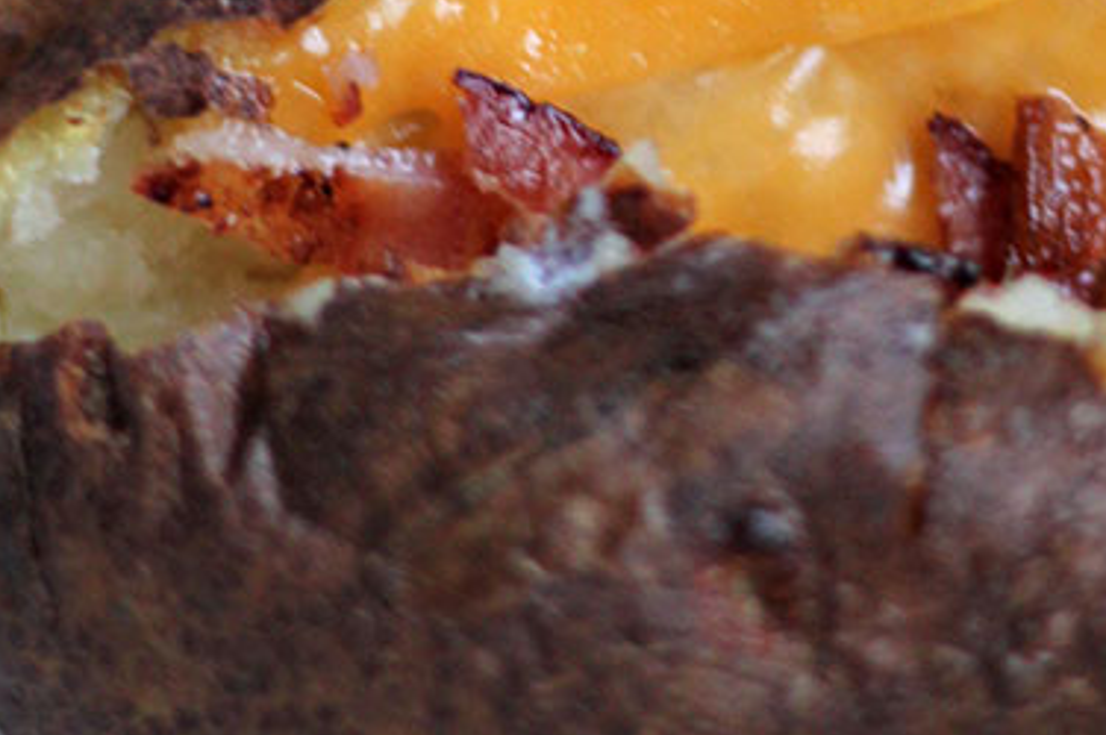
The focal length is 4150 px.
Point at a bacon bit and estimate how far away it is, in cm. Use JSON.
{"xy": [336, 204], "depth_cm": 27.8}
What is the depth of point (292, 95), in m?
0.283
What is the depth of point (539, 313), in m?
0.267
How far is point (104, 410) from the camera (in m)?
0.274
